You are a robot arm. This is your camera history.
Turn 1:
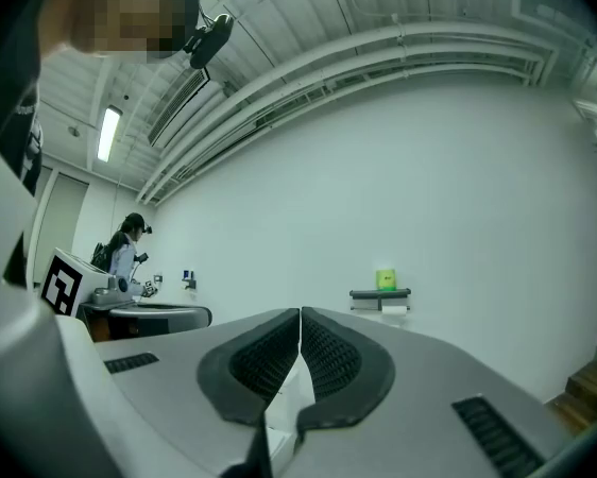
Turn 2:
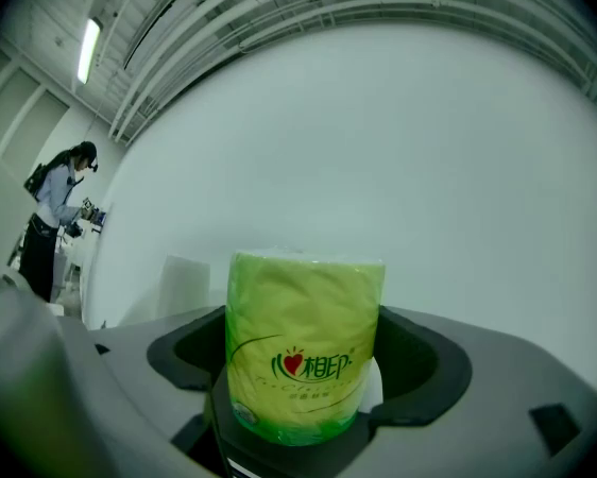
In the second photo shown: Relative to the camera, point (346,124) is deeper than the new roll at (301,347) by 0.15 m.
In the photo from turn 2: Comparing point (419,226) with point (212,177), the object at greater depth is point (212,177).
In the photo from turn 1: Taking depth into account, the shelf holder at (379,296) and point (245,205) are 1.26 m apart.
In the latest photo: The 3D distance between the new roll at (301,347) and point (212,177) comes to 0.33 m.
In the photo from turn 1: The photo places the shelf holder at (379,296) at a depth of 0.71 m.
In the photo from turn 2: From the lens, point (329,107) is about 0.23 m away.
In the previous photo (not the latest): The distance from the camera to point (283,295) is 1.06 m.
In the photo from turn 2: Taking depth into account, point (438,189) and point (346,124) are 0.17 m apart.
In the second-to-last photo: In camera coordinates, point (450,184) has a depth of 0.67 m.
